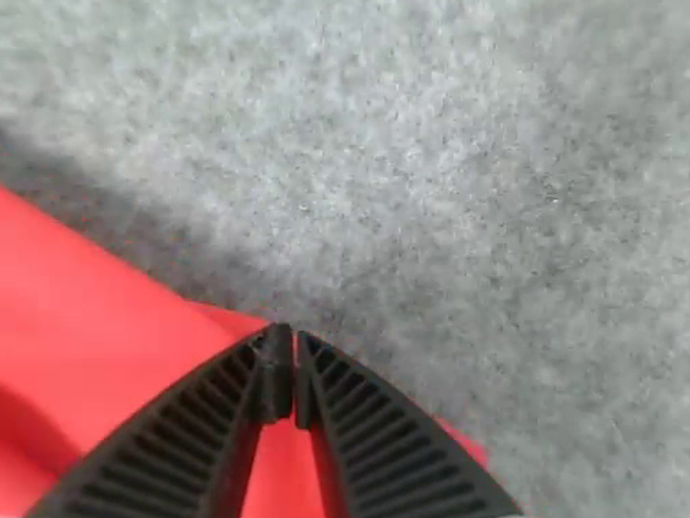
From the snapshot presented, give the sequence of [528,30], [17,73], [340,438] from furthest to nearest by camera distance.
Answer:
[528,30], [17,73], [340,438]

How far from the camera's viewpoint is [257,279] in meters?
0.154

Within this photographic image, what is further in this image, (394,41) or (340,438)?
(394,41)

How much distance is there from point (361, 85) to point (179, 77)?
0.044 meters

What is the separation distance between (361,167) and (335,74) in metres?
0.024

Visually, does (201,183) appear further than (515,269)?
No

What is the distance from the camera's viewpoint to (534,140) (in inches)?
6.46

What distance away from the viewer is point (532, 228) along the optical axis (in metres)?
0.168

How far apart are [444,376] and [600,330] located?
0.155ft

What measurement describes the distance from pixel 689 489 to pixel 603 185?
99 millimetres

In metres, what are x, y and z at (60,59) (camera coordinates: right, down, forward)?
(-0.064, -0.045, 0.137)

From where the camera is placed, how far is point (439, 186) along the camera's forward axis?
160 mm

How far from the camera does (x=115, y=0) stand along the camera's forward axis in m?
0.137

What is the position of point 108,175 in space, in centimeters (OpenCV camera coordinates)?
(-5.5, -1.9, 14.3)

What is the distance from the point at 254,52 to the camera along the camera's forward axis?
0.146 meters

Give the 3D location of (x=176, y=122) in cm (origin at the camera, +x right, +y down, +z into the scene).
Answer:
(-4.0, -3.2, 14.4)

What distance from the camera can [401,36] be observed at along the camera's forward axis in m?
0.152

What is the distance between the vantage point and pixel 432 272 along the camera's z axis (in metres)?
0.163

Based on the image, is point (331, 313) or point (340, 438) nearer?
point (340, 438)

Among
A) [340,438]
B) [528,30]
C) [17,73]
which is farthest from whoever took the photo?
[528,30]

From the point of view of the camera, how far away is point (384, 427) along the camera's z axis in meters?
0.103

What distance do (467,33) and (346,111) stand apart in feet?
0.122

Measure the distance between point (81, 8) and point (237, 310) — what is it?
0.078 m
